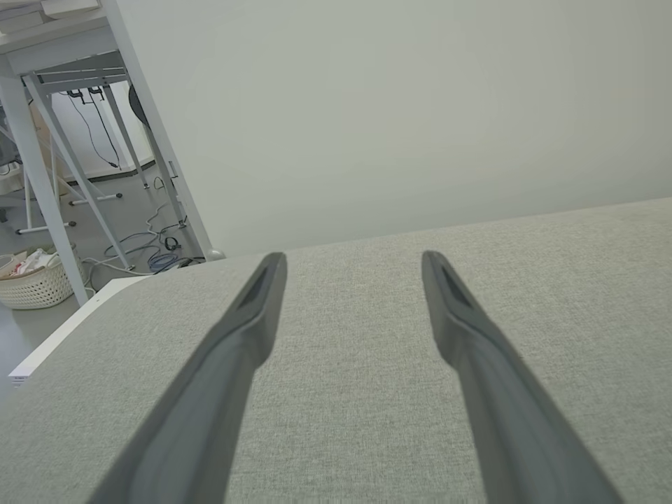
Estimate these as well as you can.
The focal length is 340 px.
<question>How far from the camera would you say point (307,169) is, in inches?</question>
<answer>26.4 inches</answer>
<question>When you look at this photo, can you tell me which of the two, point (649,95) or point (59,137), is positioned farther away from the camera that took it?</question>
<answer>point (59,137)</answer>
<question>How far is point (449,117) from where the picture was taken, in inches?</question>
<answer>23.1 inches</answer>
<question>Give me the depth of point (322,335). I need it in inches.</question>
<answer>12.2 inches</answer>
